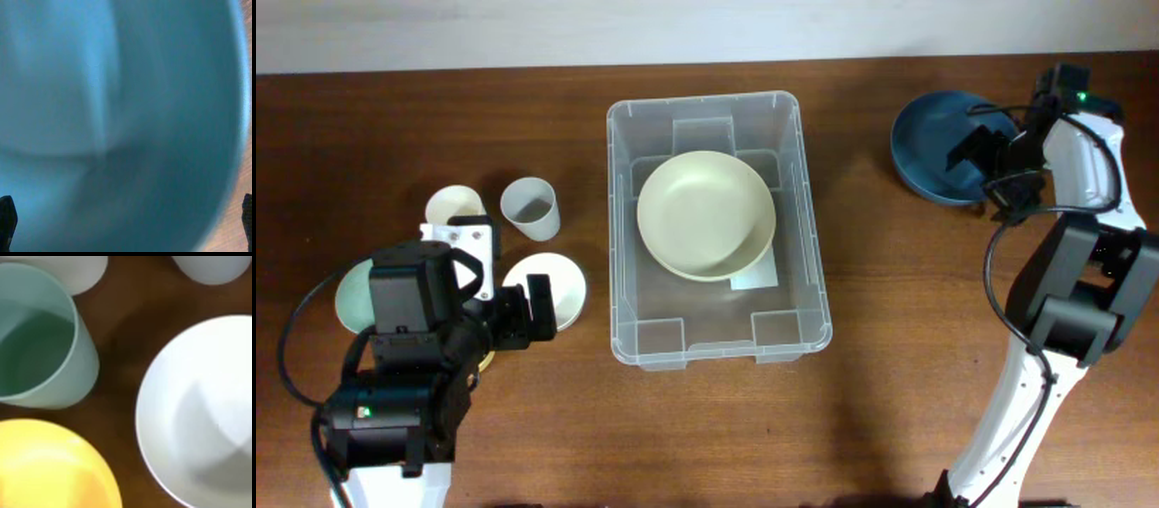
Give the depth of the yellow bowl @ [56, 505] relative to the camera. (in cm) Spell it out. thirty-five centimetres
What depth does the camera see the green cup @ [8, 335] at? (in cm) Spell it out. thirty-seven centimetres
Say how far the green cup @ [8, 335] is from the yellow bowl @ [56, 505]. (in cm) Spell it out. eleven centimetres
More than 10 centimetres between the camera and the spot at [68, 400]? yep
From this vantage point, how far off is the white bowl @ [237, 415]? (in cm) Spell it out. thirty-four centimetres
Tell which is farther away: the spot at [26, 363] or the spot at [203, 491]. the spot at [26, 363]
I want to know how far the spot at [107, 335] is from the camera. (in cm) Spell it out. thirty-seven centimetres
